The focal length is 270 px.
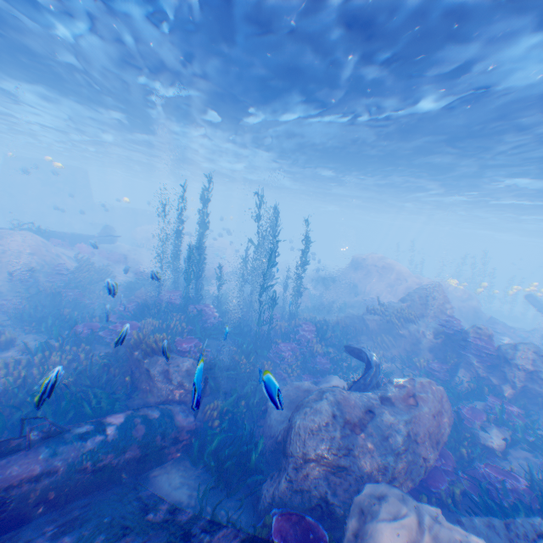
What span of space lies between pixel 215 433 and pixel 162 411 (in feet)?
5.15

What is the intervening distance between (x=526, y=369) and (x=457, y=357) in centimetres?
278

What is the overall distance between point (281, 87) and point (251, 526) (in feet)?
50.8

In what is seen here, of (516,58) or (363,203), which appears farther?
(363,203)

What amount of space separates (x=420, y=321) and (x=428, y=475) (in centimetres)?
852

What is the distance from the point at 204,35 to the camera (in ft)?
32.1

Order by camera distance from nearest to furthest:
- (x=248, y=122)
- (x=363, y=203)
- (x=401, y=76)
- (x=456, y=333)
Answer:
(x=401, y=76) < (x=456, y=333) < (x=248, y=122) < (x=363, y=203)

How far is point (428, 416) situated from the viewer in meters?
7.96

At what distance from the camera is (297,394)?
9.91m

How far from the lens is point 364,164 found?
22031mm

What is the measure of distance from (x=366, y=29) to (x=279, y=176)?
23.8 meters

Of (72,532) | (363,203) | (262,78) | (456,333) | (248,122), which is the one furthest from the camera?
(363,203)

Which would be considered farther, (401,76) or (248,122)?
(248,122)

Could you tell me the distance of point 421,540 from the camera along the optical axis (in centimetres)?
421

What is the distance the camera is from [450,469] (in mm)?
8109

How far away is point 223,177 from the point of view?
38.9 m

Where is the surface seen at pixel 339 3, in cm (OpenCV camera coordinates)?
(192, -753, 763)

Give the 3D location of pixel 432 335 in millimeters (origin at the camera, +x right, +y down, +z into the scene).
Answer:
(8106, 3229, 13688)

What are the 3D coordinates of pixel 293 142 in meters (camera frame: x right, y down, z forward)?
(1.61, -9.29, 19.48)

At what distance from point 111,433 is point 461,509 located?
364 inches

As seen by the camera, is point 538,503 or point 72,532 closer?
point 72,532

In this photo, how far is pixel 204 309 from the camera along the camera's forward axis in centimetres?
1508

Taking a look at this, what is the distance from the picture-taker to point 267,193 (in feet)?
155
